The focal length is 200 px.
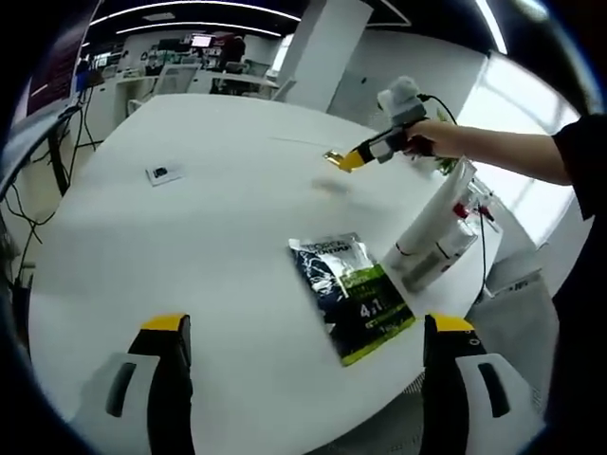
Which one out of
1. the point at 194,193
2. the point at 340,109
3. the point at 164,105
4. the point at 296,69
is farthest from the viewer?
the point at 340,109

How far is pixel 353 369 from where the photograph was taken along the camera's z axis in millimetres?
158

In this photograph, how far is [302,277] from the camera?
0.221 meters

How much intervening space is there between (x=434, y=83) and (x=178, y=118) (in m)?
2.951

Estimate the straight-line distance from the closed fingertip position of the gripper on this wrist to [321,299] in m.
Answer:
0.086

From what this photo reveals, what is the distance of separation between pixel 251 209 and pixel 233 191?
0.047m

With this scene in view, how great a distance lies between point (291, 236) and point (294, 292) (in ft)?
0.266

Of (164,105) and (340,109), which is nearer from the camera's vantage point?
(164,105)

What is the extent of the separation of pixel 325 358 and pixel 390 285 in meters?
0.131

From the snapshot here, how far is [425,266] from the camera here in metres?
0.231

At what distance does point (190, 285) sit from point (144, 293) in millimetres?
51

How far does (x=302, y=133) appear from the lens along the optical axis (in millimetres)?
609

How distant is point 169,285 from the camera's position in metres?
0.156

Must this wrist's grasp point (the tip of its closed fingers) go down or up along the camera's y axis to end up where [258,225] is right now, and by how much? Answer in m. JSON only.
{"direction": "up", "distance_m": 0.054}

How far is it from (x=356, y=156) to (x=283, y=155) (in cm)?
17.6

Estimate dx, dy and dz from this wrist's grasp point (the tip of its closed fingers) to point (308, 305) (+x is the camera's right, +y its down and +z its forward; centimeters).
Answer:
(0.4, 3.1, 7.4)

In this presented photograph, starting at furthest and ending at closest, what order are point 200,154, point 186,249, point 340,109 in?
point 340,109 → point 200,154 → point 186,249

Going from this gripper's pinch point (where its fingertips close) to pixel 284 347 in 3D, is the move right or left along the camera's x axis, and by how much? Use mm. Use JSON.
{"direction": "left", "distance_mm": 19}

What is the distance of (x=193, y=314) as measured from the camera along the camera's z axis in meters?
0.149

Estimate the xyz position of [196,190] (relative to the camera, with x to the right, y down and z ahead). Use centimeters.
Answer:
(-16.3, -5.5, 26.1)

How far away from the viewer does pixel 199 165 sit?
306mm

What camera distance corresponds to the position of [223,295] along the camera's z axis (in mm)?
174

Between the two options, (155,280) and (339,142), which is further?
(339,142)

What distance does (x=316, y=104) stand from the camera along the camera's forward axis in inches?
105.91

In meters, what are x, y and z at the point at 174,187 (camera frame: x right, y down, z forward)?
(-0.200, -0.060, 0.249)

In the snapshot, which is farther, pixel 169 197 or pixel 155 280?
pixel 169 197

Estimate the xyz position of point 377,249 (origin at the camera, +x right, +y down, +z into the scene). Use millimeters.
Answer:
(109, 35, 302)
